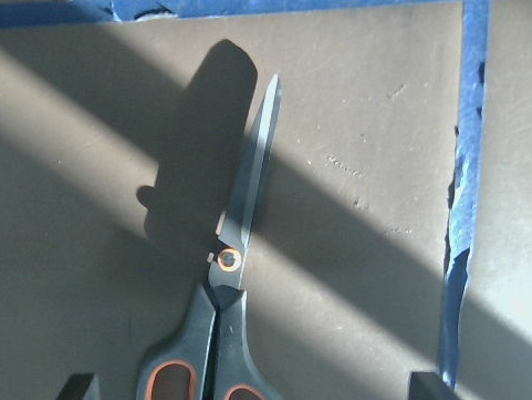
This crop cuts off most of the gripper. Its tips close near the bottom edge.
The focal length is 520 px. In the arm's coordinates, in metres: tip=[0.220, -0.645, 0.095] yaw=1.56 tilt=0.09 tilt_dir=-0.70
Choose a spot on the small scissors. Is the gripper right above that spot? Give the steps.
Small scissors: pixel (225, 378)
Spot straight below the gripper: (255, 287)
Error right in the picture ≈ -0.014 m
Error up in the picture ≈ -0.041 m
Picture right, in the arm's axes = (cos(yaw), sin(yaw)) = (cos(1.56), sin(1.56)) = (0.011, 1.000)
Picture up, in the arm's axes = (-sin(yaw), cos(yaw)) = (-1.000, 0.011)
Move = error right * picture right + error up * picture up = -0.014 * (0.011, 1.000) + (-0.041) * (-1.000, 0.011) = (0.041, -0.014) m
Goal = tip + move = (0.220, -0.645) + (0.041, -0.014) = (0.261, -0.659) m
Distance to move = sqrt(0.041^2 + (-0.014)^2) = 0.043 m
Lined up (within 0.02 m)? 0.043 >= 0.02, so no
